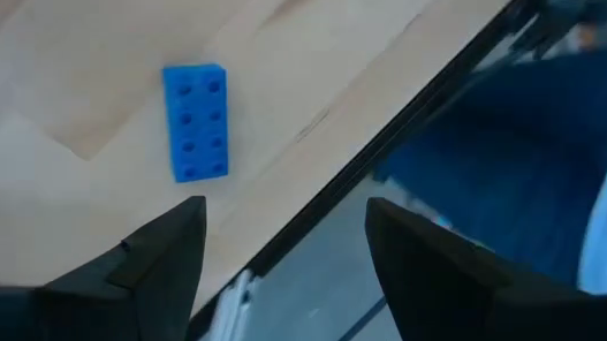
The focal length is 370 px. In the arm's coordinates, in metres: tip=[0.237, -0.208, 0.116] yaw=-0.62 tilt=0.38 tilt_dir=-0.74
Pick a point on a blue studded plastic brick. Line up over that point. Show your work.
Blue studded plastic brick: at (195, 83)
Spot straight below the gripper: (202, 113)
Offset right in the picture ≈ -0.003 m
Offset up in the picture ≈ 0.016 m
Picture right, in the arm's axes = (cos(yaw), sin(yaw)) = (cos(-0.62), sin(-0.62)) = (0.814, -0.581)
Picture up, in the arm's axes = (-sin(yaw), cos(yaw)) = (0.581, 0.814)
Move = offset right × picture right + offset up × picture up = -0.003 × (0.814, -0.581) + 0.016 × (0.581, 0.814) = (0.007, 0.015) m
Target = tip + move = (0.237, -0.208) + (0.007, 0.015) = (0.244, -0.193) m
Distance to move = √(0.007² + 0.015²) = 0.017 m
Lined up before moving (within 0.02 m)? 0.017 < 0.02, so yes
